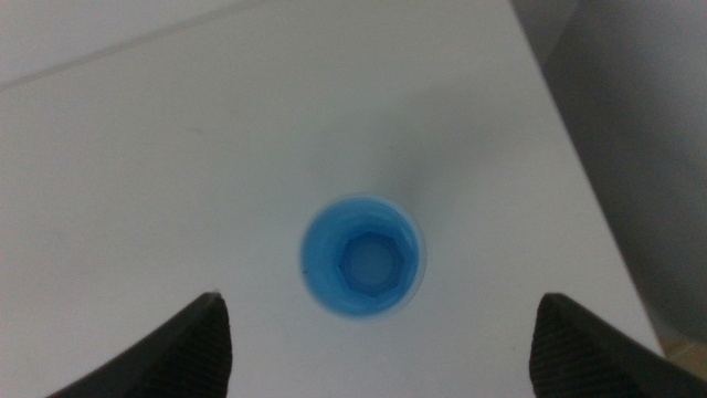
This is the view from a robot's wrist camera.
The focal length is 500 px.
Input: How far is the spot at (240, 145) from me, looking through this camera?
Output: Approximately 379 mm.
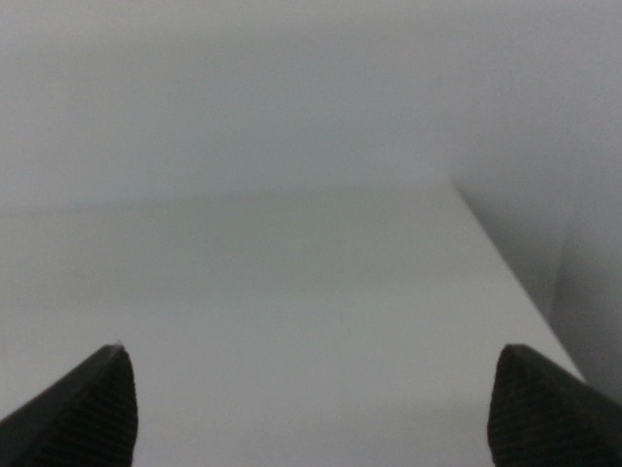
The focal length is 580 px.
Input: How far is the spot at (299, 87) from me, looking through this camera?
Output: Approximately 611 mm.
